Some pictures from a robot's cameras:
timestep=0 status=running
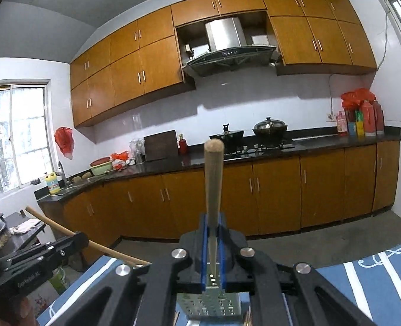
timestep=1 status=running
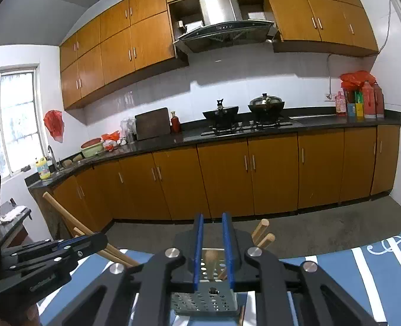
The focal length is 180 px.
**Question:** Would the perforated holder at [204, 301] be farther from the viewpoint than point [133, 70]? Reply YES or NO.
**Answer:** NO.

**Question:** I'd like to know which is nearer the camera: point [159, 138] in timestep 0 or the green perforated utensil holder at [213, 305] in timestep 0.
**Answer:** green perforated utensil holder at [213, 305] in timestep 0

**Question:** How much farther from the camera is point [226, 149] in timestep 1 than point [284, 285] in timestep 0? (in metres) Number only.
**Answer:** 1.25

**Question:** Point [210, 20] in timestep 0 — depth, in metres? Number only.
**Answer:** 1.34

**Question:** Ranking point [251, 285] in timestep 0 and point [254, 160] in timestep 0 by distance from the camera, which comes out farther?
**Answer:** point [254, 160] in timestep 0

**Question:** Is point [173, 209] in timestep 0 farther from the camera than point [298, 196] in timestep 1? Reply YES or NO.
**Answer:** YES.

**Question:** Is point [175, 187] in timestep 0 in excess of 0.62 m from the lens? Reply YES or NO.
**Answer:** YES.

